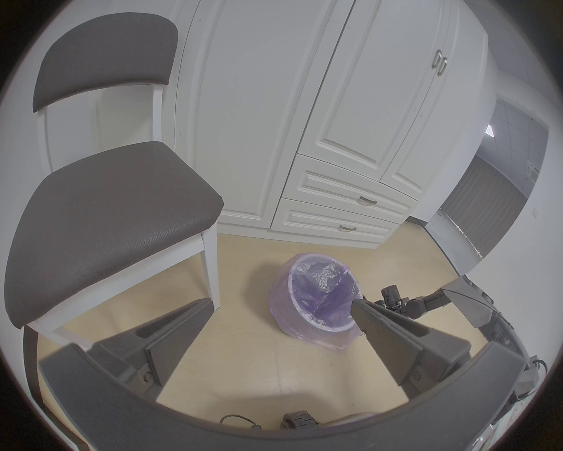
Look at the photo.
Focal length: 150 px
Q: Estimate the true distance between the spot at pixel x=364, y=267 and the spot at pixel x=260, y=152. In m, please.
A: 0.828 m
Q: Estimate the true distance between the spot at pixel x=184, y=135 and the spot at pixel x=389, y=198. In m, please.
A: 0.896 m
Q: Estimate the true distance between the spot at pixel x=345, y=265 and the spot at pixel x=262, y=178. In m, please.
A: 0.408 m
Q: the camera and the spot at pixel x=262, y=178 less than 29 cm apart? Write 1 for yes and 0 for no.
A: 0
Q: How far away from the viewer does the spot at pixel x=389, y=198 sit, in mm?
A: 655 mm
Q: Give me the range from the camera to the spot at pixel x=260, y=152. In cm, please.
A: 46.6 cm
